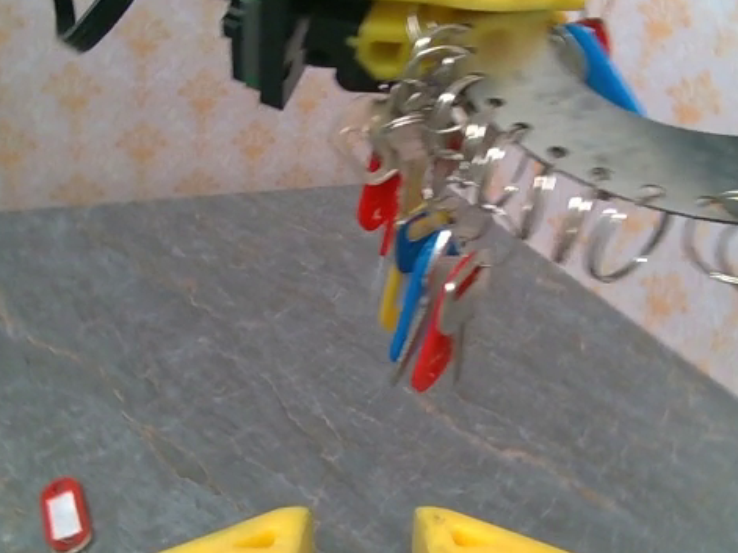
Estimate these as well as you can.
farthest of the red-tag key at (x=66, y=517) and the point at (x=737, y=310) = the point at (x=737, y=310)
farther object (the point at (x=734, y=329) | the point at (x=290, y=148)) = the point at (x=290, y=148)
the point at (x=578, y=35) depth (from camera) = 17.8 cm
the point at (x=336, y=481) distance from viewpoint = 40.3 cm
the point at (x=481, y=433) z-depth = 47.0 cm
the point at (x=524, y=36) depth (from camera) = 17.3 cm
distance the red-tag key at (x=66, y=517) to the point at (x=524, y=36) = 33.6 cm
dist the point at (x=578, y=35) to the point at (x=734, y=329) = 52.8 cm
